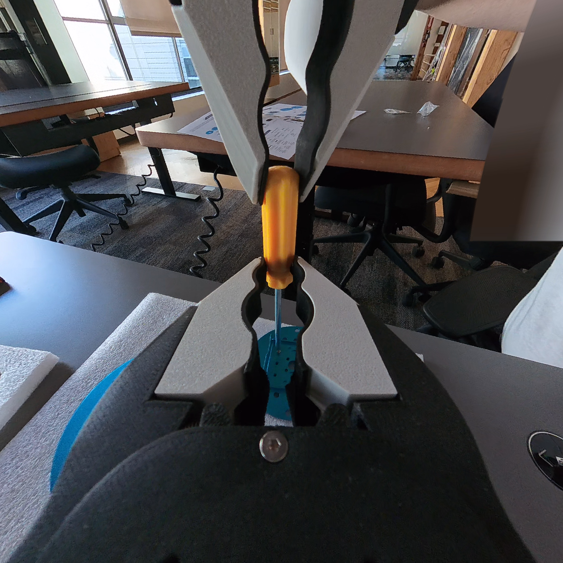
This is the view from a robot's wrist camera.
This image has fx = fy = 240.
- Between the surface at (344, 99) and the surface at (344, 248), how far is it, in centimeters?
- 146.9 cm.
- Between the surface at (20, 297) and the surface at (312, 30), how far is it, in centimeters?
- 37.7 cm.
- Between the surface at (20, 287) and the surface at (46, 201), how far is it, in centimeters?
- 256.2 cm.
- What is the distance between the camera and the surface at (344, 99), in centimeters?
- 8.5 cm.
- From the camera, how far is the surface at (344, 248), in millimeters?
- 1497 mm.
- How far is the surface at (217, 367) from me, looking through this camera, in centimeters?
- 7.1 cm.
